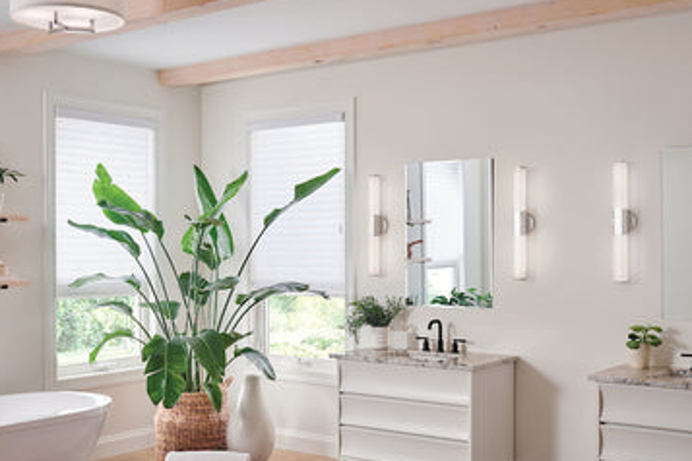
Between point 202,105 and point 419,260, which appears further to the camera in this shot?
point 202,105

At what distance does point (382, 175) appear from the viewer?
533cm

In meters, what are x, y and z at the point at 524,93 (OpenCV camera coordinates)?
(0.99, -0.76, 4.81)

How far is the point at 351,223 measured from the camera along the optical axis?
5.47 meters

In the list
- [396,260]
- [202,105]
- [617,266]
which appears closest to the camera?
[617,266]

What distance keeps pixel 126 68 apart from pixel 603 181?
10.3ft

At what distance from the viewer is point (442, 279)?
5056mm

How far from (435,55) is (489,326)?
1.63 meters

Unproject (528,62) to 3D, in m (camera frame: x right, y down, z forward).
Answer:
(1.01, -0.93, 4.80)

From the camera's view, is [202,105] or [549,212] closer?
[549,212]

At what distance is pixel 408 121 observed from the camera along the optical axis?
17.1ft

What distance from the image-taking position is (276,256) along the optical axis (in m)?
5.83

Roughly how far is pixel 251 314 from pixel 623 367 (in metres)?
2.61

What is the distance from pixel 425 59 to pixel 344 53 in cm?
50

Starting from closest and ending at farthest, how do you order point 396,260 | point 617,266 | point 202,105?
point 617,266 < point 396,260 < point 202,105

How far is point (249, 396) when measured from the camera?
4515mm

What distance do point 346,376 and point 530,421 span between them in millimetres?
1046

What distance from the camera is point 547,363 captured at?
15.4ft

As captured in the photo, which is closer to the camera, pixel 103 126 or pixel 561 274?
pixel 561 274

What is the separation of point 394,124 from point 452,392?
1.71 metres

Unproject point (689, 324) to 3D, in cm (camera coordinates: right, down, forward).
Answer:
(169, 47, 430)

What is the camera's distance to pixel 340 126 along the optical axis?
18.2ft

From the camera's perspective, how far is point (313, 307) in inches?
225
